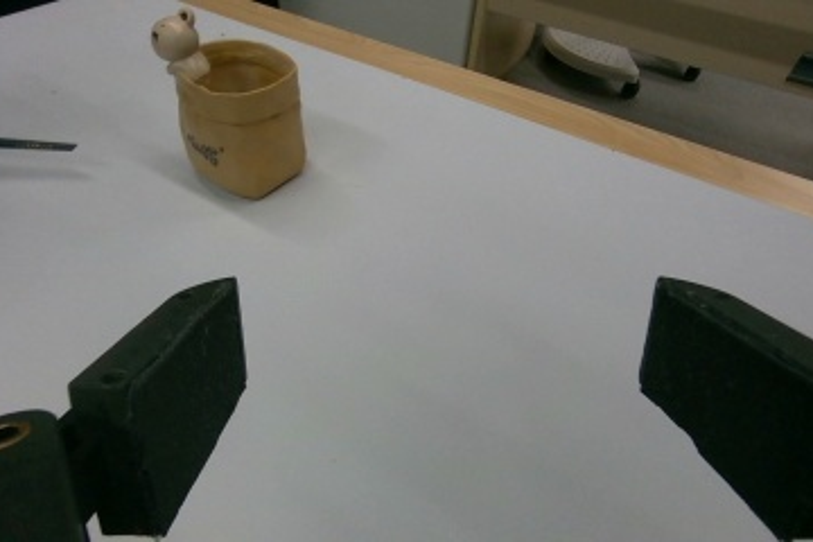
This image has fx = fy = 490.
Q1. How far should the jaws open to grab the tan cup (m)? Use a full sentence.
A1. The tan cup is roughly 0.07 m across.

Q2. I'm curious how long the tan cup is. Give it in m. Use a full sentence.
A2. The true length of the tan cup, not its pixel size, is 0.10 m.

Q3. From where this photo was taken, how far away is the tan cup (m)? Use a full sentence.
A3. The tan cup is at a depth of 0.29 m.

